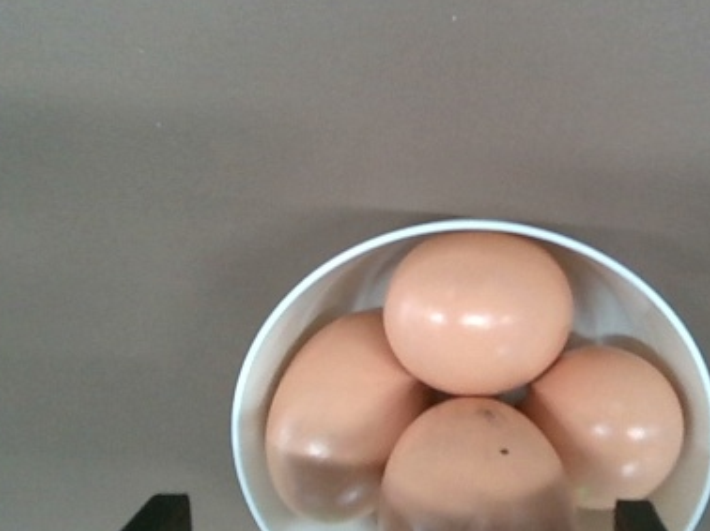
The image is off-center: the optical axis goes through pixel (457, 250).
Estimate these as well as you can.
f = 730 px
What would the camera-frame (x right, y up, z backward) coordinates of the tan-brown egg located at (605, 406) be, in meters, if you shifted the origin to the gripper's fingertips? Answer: [0.047, 0.022, -0.012]
